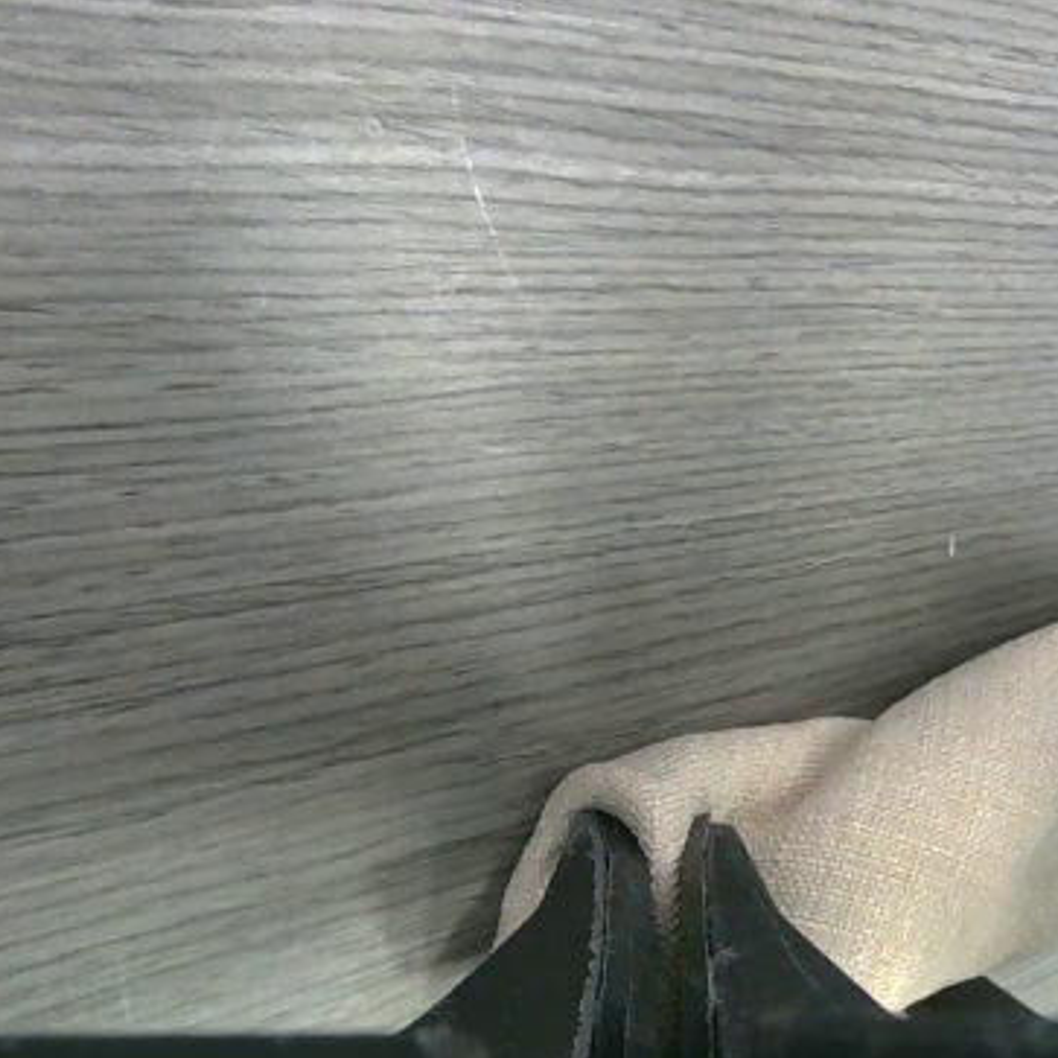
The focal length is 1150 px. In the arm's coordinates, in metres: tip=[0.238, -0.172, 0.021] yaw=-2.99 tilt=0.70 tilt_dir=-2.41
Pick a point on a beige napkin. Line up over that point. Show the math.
Beige napkin: at (948, 835)
Where the gripper would land: (607, 796)
Gap right in the image ≈ 0.039 m
Gap up in the image ≈ -0.007 m
Image right, in the arm's axes = (cos(yaw), sin(yaw)) = (cos(-2.99), sin(-2.99)) = (-0.989, -0.151)
Image up, in the arm's axes = (-sin(yaw), cos(yaw)) = (0.151, -0.989)
Move = gap right × image right + gap up × image up = 0.039 × (-0.989, -0.151) + (-0.007) × (0.151, -0.989) = (-0.040, 0.001) m
Target = tip + move = (0.238, -0.172) + (-0.040, 0.001) = (0.198, -0.171) m
Distance to move = √((-0.040)² + 0.001²) = 0.040 m
Lined up already (within 0.02 m)? 0.040 ≥ 0.02, so no
